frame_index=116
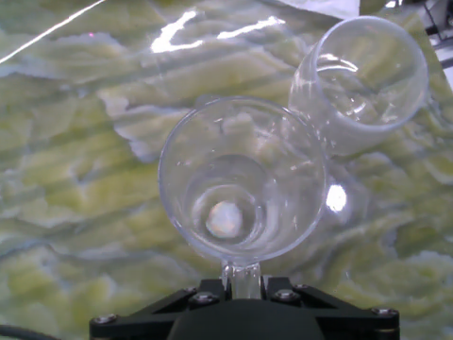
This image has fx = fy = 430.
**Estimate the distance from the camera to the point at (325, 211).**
The point at (325, 211) sits 15 inches from the camera.

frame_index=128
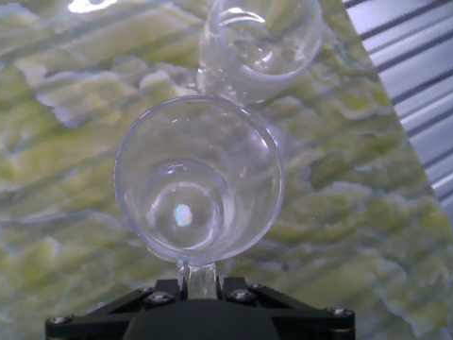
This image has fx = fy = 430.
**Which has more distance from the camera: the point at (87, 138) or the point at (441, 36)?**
Ranking the point at (441, 36) and the point at (87, 138) by depth, the farther comes out as the point at (441, 36).

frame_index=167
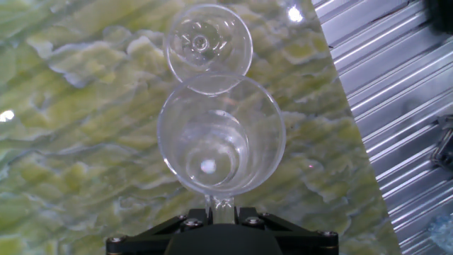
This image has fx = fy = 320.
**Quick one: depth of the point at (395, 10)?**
The camera depth at the point at (395, 10) is 18 inches.

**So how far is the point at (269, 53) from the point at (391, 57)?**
Going straight from the point at (269, 53) to the point at (391, 57) covers 8 inches.

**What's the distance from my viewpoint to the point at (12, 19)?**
In this image, the depth of the point at (12, 19) is roughly 14 inches.

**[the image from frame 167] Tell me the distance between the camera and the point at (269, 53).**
The range from the camera to the point at (269, 53) is 17 inches.

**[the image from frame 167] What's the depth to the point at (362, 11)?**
From the lens, the point at (362, 11) is about 17 inches away.

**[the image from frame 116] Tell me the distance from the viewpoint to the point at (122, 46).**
The range from the camera to the point at (122, 46) is 16 inches.

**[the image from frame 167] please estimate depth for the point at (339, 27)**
The distance from the camera to the point at (339, 27) is 17 inches.

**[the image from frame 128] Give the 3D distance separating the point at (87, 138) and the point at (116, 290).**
The actual distance between the point at (87, 138) and the point at (116, 290) is close to 6 inches.

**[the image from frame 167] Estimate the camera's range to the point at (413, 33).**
Relative to the camera, the point at (413, 33) sits at a depth of 19 inches.

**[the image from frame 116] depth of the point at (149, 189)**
The estimated depth of the point at (149, 189) from the camera is 15 inches.

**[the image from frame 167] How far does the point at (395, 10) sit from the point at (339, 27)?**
The point at (339, 27) and the point at (395, 10) sit about 3 inches from each other.

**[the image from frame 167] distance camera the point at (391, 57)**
The point at (391, 57) has a depth from the camera of 19 inches.

